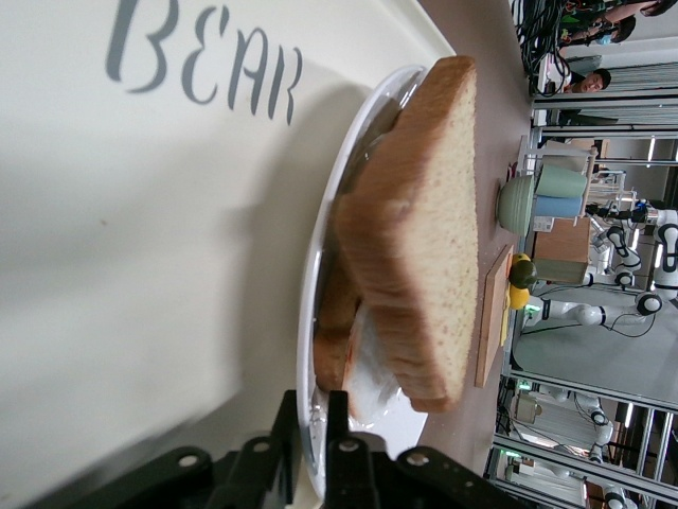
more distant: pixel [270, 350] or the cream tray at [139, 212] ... pixel [270, 350]
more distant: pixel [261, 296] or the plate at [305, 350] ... pixel [261, 296]
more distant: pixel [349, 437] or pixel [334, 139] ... pixel [334, 139]
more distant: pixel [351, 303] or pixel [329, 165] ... pixel [329, 165]
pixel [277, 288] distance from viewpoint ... 16.8 cm
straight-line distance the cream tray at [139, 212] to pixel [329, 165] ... 10.3 cm
